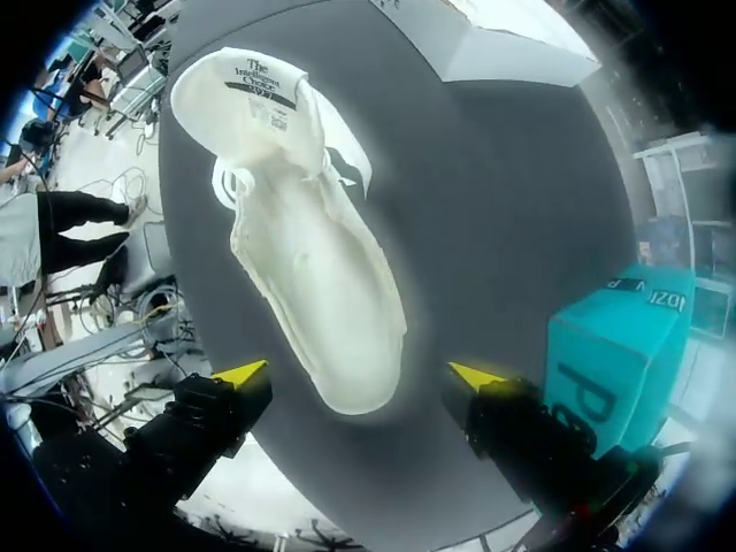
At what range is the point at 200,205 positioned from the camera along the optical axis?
0.22 metres

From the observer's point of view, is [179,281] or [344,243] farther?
[179,281]

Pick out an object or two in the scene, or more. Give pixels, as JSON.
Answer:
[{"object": "white shoe", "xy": [305, 253]}]

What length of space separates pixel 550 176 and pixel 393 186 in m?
0.20

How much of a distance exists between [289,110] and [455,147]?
192 mm

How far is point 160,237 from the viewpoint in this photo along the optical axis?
0.75m

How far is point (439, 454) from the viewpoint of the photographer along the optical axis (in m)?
0.25

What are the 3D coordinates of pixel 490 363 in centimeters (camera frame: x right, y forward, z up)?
(14.7, 23.4, -9.8)

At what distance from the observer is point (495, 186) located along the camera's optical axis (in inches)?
8.45

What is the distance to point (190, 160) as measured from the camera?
0.21 meters

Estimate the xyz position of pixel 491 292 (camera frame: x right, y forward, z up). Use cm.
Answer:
(13.6, 22.6, -1.6)

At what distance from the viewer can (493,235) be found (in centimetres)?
22.0

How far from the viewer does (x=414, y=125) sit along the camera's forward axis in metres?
0.21

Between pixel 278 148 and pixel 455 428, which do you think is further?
pixel 455 428

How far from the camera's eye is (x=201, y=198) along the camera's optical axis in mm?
218

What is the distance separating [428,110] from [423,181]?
0.09 metres

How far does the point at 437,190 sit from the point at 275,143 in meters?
0.16

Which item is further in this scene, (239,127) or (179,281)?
(179,281)
